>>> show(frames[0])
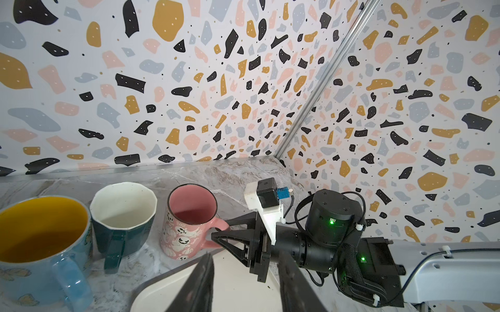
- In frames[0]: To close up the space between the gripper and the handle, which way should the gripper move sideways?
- left
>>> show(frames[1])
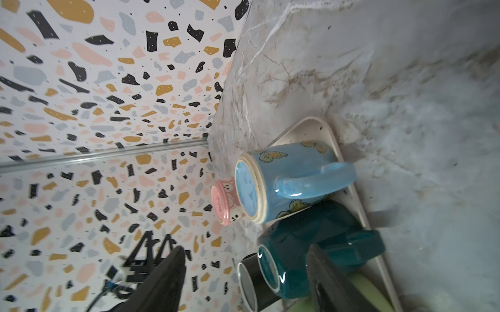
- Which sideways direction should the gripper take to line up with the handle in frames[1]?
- right
